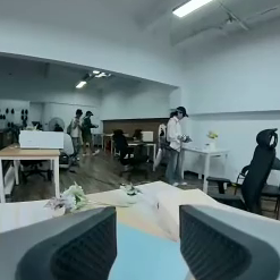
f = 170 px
farther from lens, the spot at 92,95 or the blue slab at 146,279: spot at 92,95
the spot at 229,160 depth estimate (feet): 10.2
the spot at 180,190-the spot at 165,9 closer to camera: spot at 180,190
far object the spot at 125,152 vs the spot at 102,190: spot at 125,152
